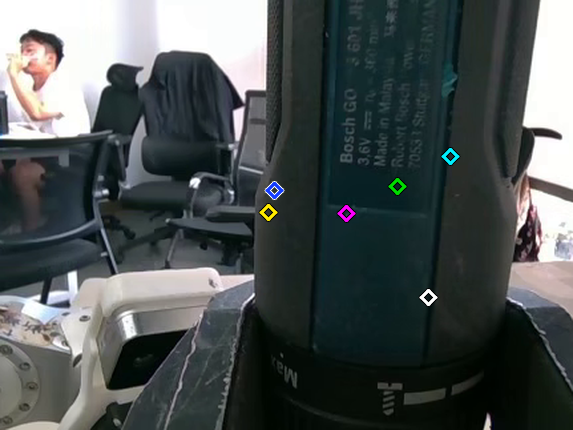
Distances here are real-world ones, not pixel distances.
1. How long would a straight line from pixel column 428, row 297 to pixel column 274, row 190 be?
1.0in
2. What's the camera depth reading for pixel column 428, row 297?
2.5in
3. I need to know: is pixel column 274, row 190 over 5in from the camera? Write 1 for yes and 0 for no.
0
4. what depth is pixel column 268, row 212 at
2.8in
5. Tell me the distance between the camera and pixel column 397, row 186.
2.4in
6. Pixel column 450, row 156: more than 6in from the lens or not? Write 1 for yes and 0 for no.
0
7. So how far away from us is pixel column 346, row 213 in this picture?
2.5in
